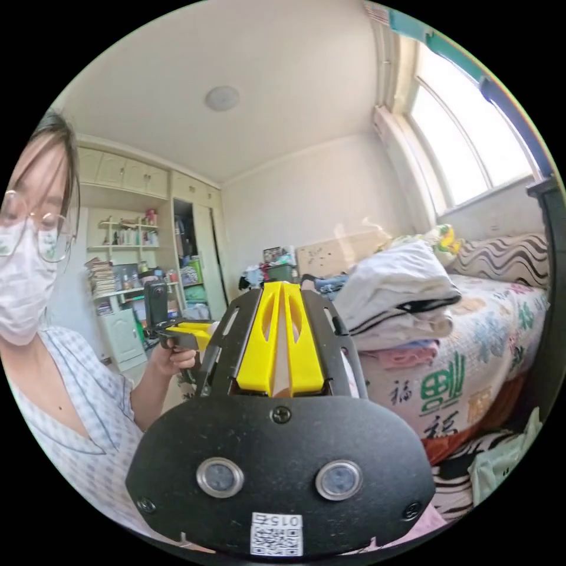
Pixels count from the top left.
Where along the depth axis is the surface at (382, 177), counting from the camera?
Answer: Looking through the camera, the surface at (382, 177) is about 2.39 meters away.
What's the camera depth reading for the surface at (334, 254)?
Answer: The surface at (334, 254) is at a depth of 2.99 meters.
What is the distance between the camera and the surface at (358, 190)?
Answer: The surface at (358, 190) has a depth from the camera of 2.63 meters.
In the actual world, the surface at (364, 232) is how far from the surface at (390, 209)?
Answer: The distance of the surface at (364, 232) from the surface at (390, 209) is about 0.66 meters.
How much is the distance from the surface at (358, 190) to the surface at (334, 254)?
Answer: The 3D distance between the surface at (358, 190) and the surface at (334, 254) comes to 1.32 meters.
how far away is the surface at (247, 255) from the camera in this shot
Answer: The distance from the camera to the surface at (247, 255) is 3.76 meters.
